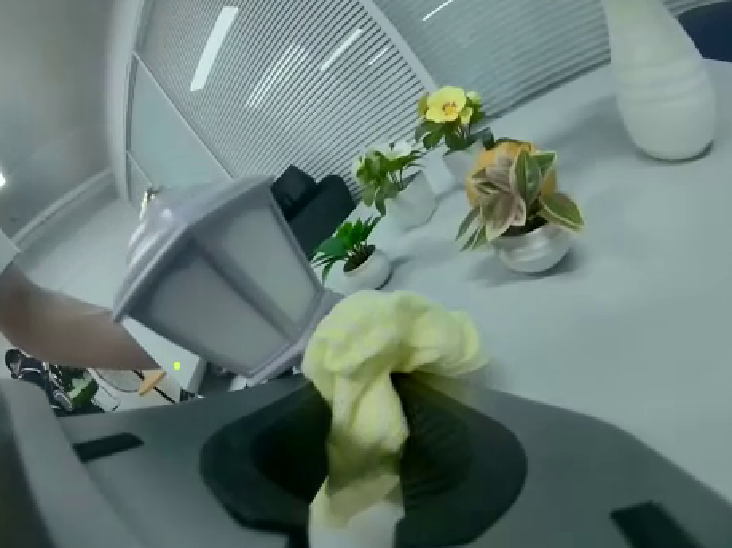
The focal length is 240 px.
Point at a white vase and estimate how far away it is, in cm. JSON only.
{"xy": [412, 204], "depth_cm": 35.8}
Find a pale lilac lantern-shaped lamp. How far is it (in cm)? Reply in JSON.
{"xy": [220, 277], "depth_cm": 6.6}
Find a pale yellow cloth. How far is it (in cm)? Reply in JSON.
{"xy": [377, 335], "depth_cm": 9.1}
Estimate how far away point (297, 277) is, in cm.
9.5
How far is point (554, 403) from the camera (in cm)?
9.6
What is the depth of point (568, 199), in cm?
12.1
